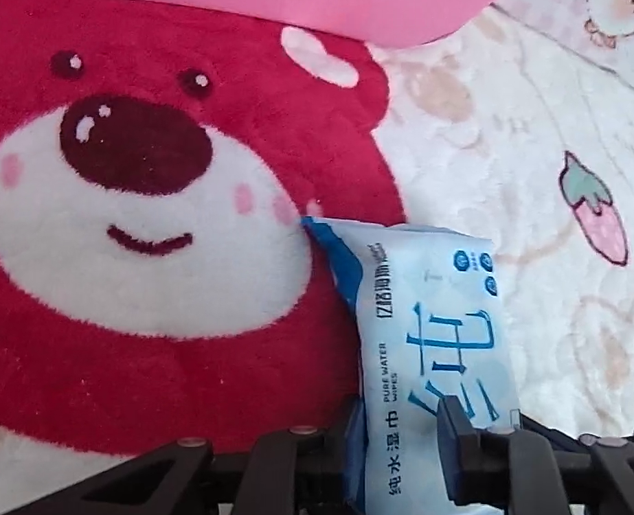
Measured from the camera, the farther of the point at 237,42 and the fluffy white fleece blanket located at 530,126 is the fluffy white fleece blanket located at 530,126.
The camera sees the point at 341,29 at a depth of 9.5 inches.
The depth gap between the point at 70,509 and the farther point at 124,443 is 2.5 inches.
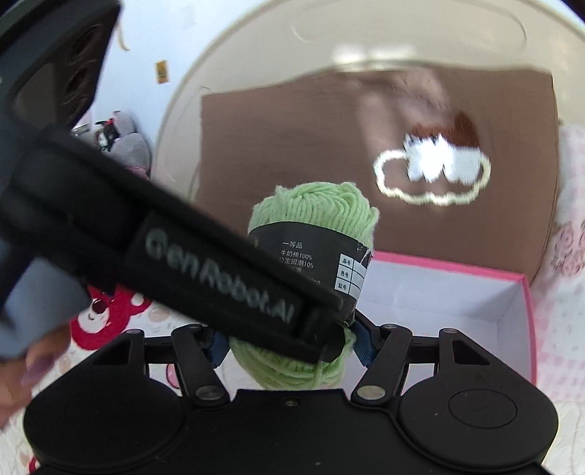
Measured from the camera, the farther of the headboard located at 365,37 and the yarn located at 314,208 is the headboard.
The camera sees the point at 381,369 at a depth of 2.6 inches.
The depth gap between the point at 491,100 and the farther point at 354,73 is 5.2 inches.
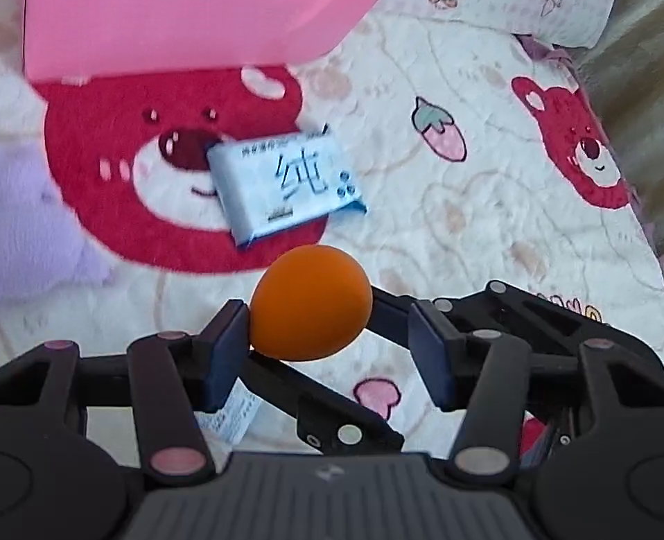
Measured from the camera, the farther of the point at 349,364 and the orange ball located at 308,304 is the point at 349,364.
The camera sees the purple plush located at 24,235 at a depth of 10.8 inches.
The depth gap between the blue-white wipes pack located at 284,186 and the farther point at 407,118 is 4.7 inches.
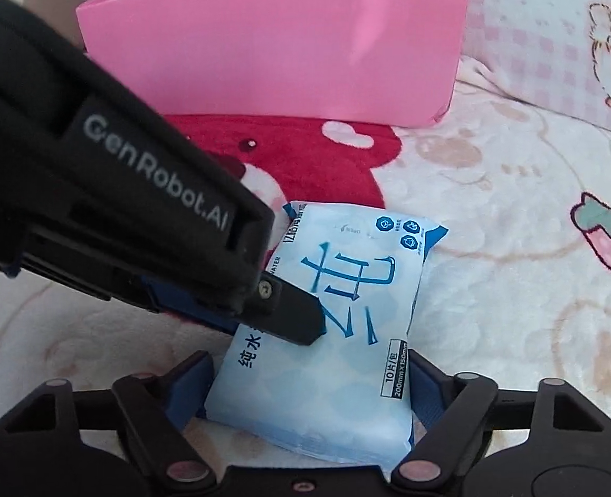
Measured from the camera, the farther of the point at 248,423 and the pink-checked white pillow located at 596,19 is the pink-checked white pillow located at 596,19.
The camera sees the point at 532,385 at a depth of 5.6 inches.
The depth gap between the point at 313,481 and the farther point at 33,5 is 13.3 inches.
